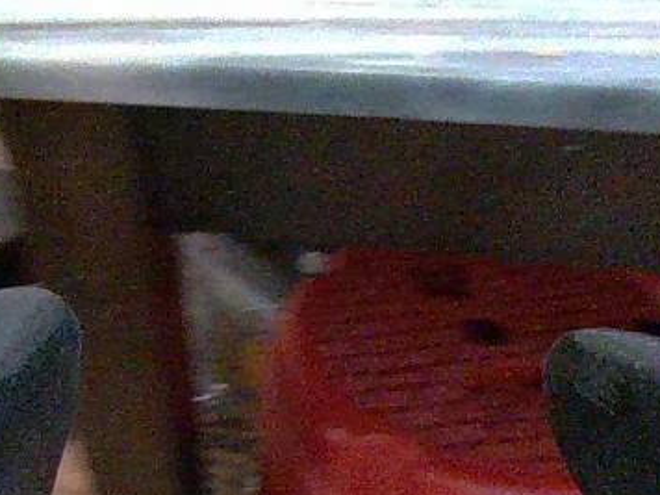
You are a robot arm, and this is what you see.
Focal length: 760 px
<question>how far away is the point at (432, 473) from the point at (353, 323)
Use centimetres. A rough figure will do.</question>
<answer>approx 13 cm</answer>
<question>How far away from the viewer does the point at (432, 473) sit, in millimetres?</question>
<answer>That's 432 mm.</answer>
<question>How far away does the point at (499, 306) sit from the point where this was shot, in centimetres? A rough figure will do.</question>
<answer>Close to 55 cm.</answer>
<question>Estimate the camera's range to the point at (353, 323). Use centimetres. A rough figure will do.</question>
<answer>That's 53 cm.</answer>
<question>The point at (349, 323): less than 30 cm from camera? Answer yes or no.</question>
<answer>No</answer>
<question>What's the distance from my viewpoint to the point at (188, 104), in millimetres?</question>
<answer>Roughly 262 mm from the viewpoint.</answer>
